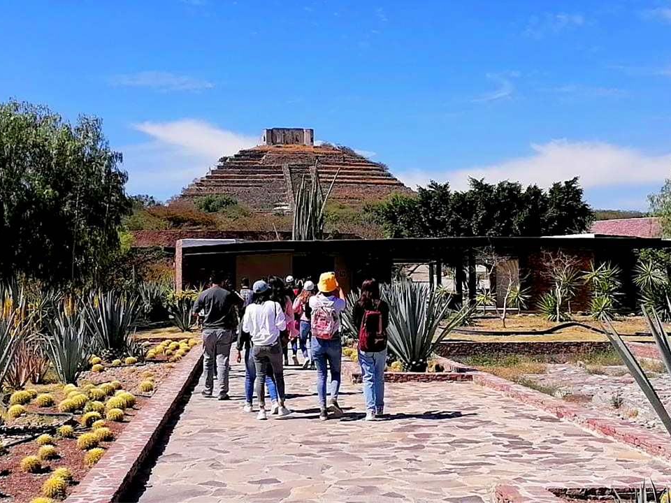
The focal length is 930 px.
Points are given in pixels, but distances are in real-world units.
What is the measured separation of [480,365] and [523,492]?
10.6 m

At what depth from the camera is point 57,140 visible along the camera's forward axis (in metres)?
24.0

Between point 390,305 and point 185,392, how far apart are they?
3680 mm

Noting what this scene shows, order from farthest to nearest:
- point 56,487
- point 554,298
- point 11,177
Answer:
point 554,298 → point 11,177 → point 56,487

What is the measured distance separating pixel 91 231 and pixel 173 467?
18385mm

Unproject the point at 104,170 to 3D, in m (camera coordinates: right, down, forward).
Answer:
(-6.21, -2.17, 25.25)

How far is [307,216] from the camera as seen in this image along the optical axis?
33.9 metres

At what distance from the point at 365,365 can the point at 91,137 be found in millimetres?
17688

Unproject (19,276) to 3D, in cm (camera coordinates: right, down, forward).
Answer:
(-765, 62, 2275)

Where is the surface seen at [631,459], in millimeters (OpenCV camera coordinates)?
(2330, 1637, 7270)

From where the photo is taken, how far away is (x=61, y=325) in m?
13.0

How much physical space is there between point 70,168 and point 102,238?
2.18 m

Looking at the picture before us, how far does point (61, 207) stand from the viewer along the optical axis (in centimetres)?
2353

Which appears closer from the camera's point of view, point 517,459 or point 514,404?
point 517,459

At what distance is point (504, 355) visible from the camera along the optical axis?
58.4ft

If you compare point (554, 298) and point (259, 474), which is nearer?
point (259, 474)

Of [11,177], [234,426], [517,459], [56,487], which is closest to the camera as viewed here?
[56,487]

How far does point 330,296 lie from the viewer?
9.70 metres

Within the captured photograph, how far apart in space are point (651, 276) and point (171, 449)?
22220 mm

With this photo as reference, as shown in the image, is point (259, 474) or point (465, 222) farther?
point (465, 222)

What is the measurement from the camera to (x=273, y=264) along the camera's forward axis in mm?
32071

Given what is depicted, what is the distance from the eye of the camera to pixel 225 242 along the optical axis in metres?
33.8

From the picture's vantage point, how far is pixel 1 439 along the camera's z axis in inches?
335
